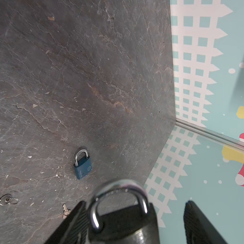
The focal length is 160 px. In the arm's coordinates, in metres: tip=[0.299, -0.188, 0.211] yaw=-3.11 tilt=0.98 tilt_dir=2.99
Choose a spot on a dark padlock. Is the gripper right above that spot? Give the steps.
Dark padlock: pixel (124, 234)
Going straight down, the gripper lands at: (134, 211)
Offset right in the image ≈ -0.016 m
Offset up in the image ≈ 0.019 m (as if seen from straight overhead; perspective puts the point's pixel below the landing spot)
Image right, in the arm's axes = (cos(yaw), sin(yaw)) = (cos(-3.11), sin(-3.11)) = (-1.000, -0.032)
Image up, in the arm's axes = (-sin(yaw), cos(yaw)) = (0.032, -1.000)
Move = offset right × image right + offset up × image up = -0.016 × (-1.000, -0.032) + 0.019 × (0.032, -1.000) = (0.017, -0.018) m
Goal = tip + move = (0.299, -0.188) + (0.017, -0.018) = (0.316, -0.206) m
Length of the move = √(0.017² + (-0.018)²) = 0.025 m
Lined up (within 0.02 m)? 0.025 ≥ 0.02, so no
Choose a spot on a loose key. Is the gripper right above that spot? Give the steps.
Loose key: pixel (1, 201)
Going straight down, the gripper lands at: (134, 211)
Offset right in the image ≈ -0.043 m
Offset up in the image ≈ -0.124 m (as if seen from straight overhead; perspective puts the point's pixel above the landing spot)
Image right, in the arm's axes = (cos(yaw), sin(yaw)) = (cos(-3.11), sin(-3.11)) = (-1.000, -0.032)
Image up, in the arm's axes = (-sin(yaw), cos(yaw)) = (0.032, -1.000)
Move = offset right × image right + offset up × image up = -0.043 × (-1.000, -0.032) + (-0.124) × (0.032, -1.000) = (0.039, 0.125) m
Goal = tip + move = (0.299, -0.188) + (0.039, 0.125) = (0.338, -0.063) m
Length of the move = √(0.039² + 0.125²) = 0.131 m
Lined up (within 0.02 m)? 0.131 ≥ 0.02, so no
